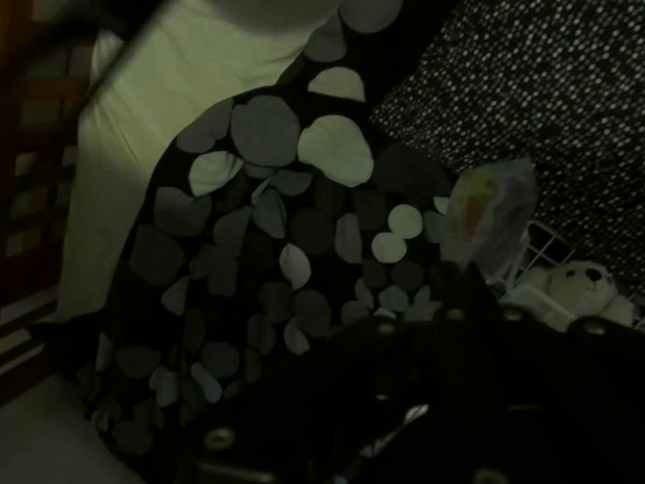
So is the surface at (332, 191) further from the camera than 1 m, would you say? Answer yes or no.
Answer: no
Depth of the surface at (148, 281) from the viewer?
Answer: 0.92 m
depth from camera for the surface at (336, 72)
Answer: 0.70 m
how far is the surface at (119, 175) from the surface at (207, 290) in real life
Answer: 0.28 m
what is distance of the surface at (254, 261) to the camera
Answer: 0.88 m
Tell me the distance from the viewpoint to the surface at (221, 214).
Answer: 0.83 m
